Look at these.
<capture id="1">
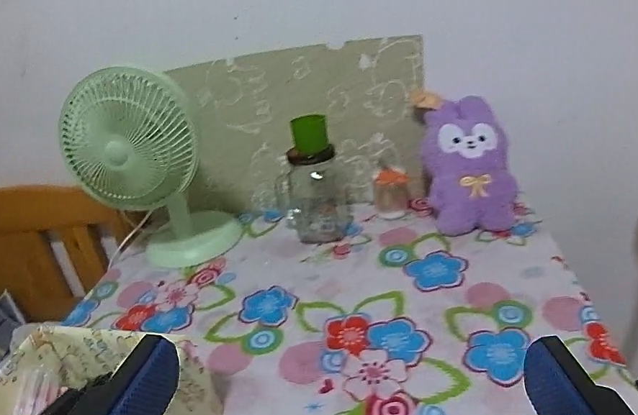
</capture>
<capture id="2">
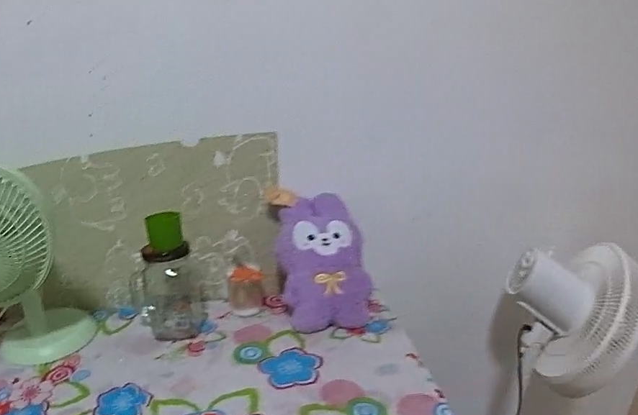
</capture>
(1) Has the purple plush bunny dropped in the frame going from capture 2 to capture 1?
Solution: no
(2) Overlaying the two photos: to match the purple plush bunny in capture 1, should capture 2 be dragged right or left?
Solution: right
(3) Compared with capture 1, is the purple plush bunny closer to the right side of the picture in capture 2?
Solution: no
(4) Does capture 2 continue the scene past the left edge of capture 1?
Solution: no
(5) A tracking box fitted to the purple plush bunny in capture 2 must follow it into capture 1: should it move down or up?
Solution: up
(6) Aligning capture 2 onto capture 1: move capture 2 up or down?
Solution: up
